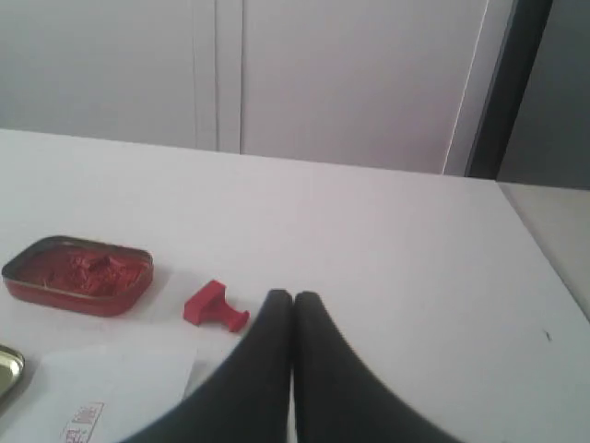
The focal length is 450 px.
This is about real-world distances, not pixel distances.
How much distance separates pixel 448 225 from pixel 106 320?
0.42m

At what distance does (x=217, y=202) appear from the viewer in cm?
62.3

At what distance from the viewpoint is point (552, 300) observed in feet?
1.55

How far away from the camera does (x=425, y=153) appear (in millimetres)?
958

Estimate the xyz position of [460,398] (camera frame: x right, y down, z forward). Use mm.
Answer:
(133, 158, 366)

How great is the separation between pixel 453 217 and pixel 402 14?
434 mm

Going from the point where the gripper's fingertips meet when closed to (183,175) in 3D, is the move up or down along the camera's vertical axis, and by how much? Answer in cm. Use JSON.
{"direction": "up", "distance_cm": 6.8}

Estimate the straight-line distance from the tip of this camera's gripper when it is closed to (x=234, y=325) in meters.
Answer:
0.31

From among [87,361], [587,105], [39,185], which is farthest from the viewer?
[587,105]

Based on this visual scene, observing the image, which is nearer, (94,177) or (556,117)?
(94,177)

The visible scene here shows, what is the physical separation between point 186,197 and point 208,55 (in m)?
0.40

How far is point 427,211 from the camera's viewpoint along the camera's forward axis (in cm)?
62.6

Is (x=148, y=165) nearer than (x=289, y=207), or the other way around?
(x=289, y=207)

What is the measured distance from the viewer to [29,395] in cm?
35.1

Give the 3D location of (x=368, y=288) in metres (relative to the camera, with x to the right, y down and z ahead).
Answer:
(0.078, 0.093, 0.478)

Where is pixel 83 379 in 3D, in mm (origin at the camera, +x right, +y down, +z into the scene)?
(-167, 143, 365)

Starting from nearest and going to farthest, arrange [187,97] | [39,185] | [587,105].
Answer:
[39,185]
[587,105]
[187,97]

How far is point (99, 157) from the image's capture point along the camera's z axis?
2.417 ft

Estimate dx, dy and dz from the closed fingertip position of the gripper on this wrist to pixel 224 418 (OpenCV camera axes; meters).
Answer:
(-0.009, -0.002, -0.058)

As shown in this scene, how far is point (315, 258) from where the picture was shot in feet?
1.70

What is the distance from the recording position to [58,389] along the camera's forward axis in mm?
357

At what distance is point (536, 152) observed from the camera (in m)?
0.91

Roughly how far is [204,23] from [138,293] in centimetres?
62.0

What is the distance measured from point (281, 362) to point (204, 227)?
49.7 cm

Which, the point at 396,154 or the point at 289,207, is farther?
the point at 396,154

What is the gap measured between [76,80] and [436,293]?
85.8 centimetres

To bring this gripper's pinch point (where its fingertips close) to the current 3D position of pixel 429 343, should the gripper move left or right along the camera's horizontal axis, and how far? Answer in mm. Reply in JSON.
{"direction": "right", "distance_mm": 123}
